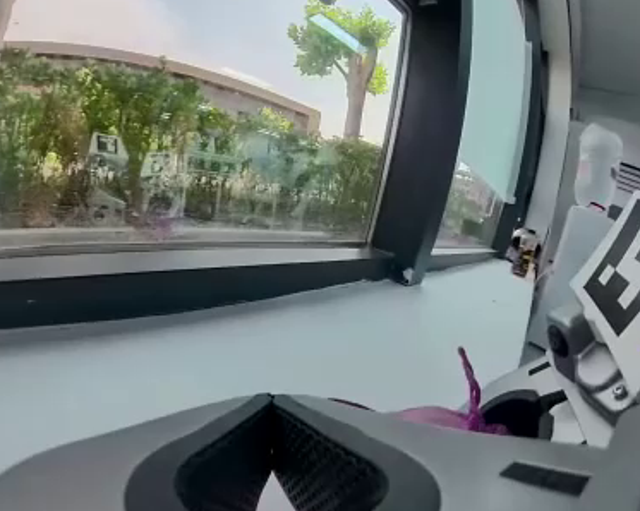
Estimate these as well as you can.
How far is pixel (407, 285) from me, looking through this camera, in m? 0.540 meters
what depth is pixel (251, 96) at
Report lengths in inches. 12.9 inches
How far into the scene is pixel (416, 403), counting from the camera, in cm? 22.9 centimeters
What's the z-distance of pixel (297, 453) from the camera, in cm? 7.8 centimeters
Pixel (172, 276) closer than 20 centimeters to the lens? no
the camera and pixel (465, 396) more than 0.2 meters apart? yes
